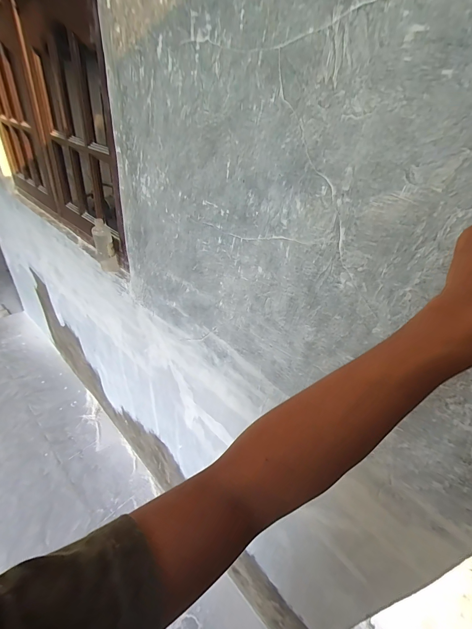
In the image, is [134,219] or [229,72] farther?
[134,219]

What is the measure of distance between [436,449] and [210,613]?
123.9cm

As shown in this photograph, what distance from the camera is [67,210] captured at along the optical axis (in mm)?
1043

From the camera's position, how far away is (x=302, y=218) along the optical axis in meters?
0.394

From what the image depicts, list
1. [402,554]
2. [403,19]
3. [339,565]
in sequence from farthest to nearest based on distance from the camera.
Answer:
[339,565]
[402,554]
[403,19]

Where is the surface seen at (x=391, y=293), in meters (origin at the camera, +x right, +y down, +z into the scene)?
(0.186, -0.025, 0.347)

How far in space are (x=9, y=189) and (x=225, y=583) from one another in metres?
1.974

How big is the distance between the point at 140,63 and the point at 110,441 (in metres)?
1.688

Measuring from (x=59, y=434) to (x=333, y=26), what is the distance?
1.942 meters

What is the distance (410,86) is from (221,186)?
27.5 cm

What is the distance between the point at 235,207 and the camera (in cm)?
46.8

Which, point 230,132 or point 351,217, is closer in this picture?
point 351,217

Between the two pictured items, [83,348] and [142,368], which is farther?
[83,348]

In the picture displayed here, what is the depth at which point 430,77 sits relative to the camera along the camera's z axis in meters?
0.258

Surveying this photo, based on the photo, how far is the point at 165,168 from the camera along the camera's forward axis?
0.551 m

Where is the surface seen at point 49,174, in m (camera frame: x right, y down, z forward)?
(-0.682, -0.513, 1.064)

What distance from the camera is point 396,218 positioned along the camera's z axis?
1.036 feet

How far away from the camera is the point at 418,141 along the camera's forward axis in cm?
27.9

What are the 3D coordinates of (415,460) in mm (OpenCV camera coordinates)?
(246, 200, 398)

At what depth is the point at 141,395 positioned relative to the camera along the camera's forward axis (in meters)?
1.179

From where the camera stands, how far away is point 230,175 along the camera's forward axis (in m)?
0.451

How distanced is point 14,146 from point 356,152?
1543 millimetres

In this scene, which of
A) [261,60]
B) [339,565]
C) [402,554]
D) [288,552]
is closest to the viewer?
[261,60]
